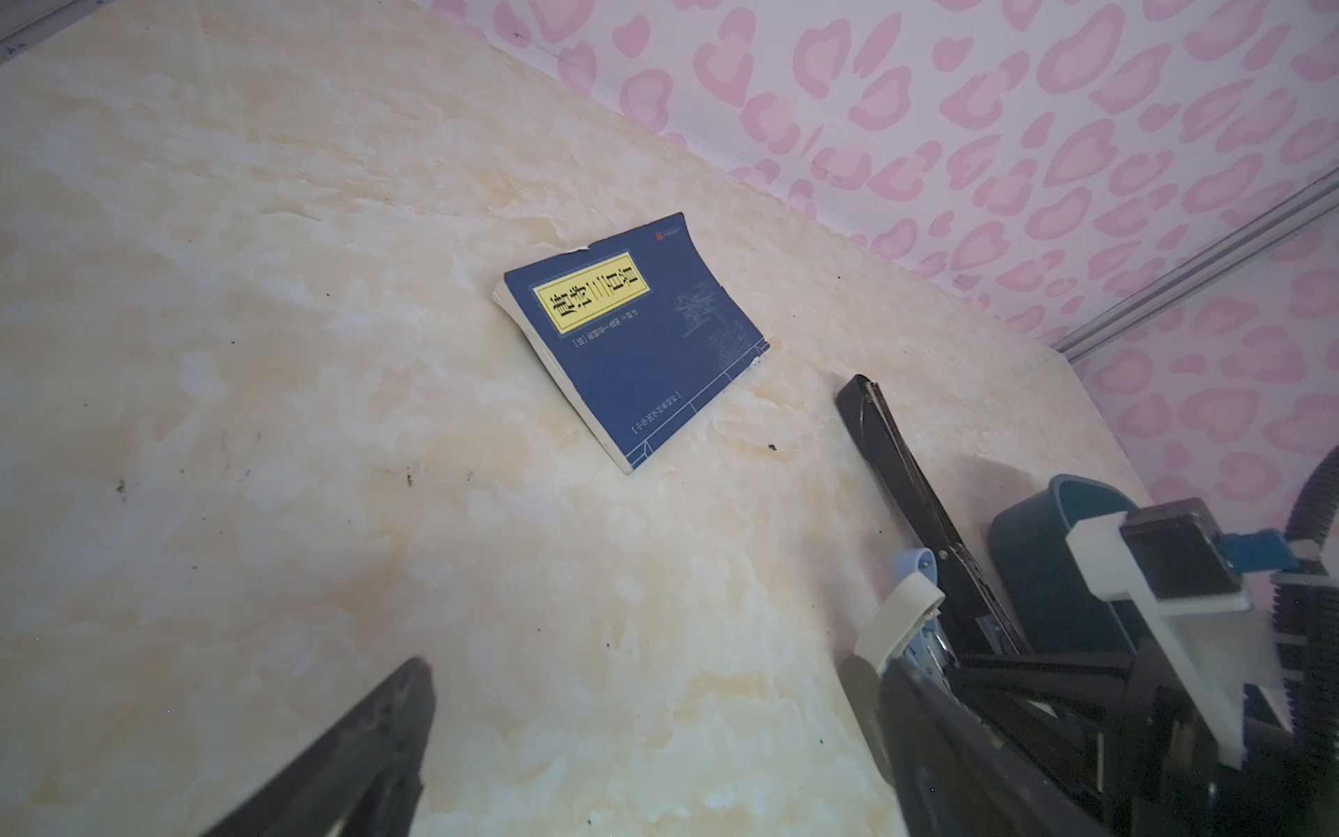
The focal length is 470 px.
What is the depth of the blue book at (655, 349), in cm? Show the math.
True size ≈ 12.8 cm
Edges: (582, 248), (700, 410)
Size in the image = √((700 - 582)² + (410 - 248)²) = 200 px
Depth = focal length × true size / size in the image = 470 × 12.8 / 200 = 30.1 cm
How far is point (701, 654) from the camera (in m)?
0.242
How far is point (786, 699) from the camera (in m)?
0.251
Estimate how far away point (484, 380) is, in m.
0.264
